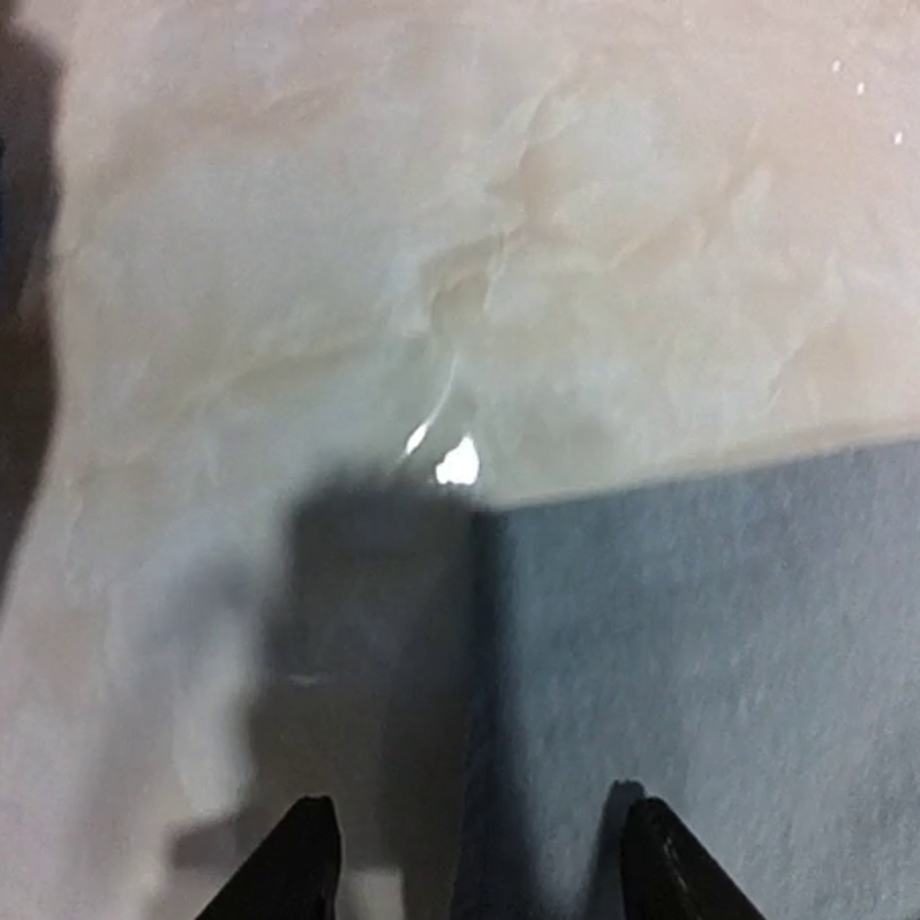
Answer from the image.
Someone facing the camera is told to glance toward the grey cloth near (860, 654). With 12 o'clock straight ahead, should they glance nearer 9 o'clock or 3 o'clock?

9 o'clock

With 12 o'clock as straight ahead, which is closer to the direction of the grey cloth near (860, 654) for a viewer at the camera looking where it looks: 9 o'clock or 3 o'clock?

3 o'clock

